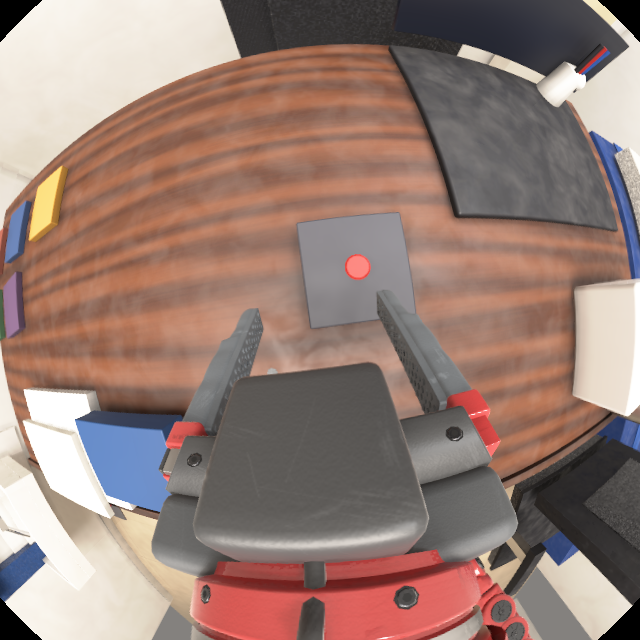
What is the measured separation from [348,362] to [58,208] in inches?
22.98

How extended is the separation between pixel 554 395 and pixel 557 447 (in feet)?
0.40

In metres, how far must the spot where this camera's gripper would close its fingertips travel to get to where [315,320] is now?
0.08

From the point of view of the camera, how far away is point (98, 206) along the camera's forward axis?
26.9 cm

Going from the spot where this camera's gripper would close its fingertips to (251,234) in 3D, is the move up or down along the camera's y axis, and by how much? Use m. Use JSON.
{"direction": "up", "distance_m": 0.089}

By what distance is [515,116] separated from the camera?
232mm

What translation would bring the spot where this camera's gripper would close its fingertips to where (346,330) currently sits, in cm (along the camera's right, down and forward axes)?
(2.9, 1.7, 10.1)

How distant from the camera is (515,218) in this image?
0.25 meters

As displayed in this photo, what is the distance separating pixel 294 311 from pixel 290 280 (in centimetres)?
3.3

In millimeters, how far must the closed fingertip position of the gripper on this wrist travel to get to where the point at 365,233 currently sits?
121

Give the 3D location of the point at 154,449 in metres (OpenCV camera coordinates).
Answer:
(-0.181, 0.141, 0.213)

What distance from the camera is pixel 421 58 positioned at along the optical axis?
23.2 cm

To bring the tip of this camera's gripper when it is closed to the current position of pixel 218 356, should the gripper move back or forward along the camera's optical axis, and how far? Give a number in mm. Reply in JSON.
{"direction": "back", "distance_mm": 51}

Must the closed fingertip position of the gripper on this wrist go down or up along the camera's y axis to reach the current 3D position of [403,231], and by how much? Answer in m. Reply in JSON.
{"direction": "up", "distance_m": 0.086}

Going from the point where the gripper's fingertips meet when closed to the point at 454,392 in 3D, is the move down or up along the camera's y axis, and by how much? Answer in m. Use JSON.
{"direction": "down", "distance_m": 0.031}

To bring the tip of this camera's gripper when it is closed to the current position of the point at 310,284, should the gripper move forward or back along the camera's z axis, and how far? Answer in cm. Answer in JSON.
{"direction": "forward", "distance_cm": 8.0}

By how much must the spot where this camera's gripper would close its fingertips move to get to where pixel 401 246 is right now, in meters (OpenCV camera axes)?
(0.084, -0.069, 0.076)

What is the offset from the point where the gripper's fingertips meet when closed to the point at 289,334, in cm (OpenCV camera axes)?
(-3.2, 2.2, 10.3)

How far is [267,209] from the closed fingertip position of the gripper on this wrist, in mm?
164

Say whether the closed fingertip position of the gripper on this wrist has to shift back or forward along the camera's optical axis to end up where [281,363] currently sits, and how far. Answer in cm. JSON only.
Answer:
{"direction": "forward", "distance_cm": 10.4}
